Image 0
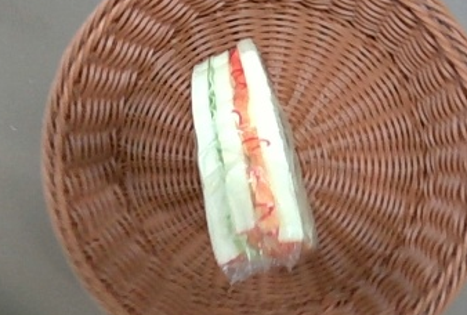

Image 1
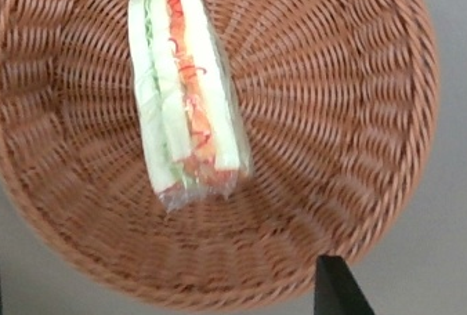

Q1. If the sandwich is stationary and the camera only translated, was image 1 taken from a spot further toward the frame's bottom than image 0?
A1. Yes

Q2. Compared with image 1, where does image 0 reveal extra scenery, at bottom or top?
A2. Top

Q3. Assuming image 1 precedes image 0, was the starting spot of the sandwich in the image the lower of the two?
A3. No

